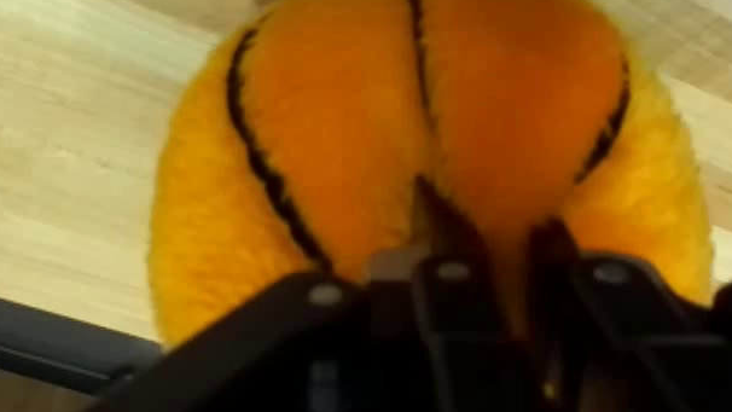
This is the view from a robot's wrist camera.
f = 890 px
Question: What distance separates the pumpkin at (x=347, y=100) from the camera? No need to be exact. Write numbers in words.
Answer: sixteen centimetres

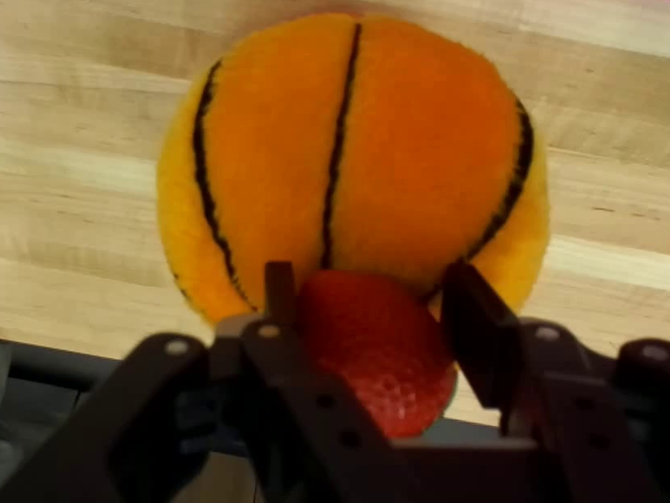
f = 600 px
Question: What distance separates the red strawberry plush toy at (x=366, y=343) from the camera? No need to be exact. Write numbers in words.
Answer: fourteen centimetres

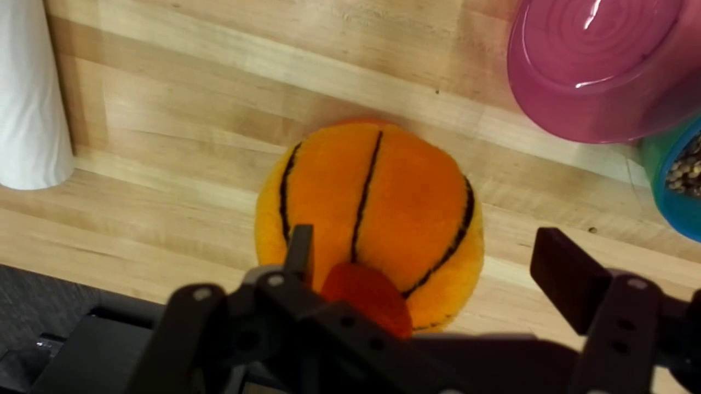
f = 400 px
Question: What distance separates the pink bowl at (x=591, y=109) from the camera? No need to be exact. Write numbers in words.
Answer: twenty-five centimetres

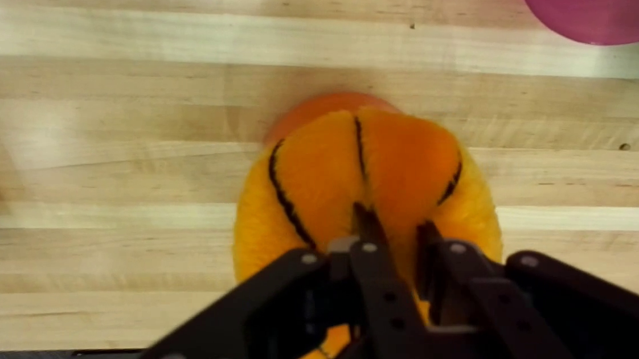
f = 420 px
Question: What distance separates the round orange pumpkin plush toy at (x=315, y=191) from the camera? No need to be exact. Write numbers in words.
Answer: fifteen centimetres

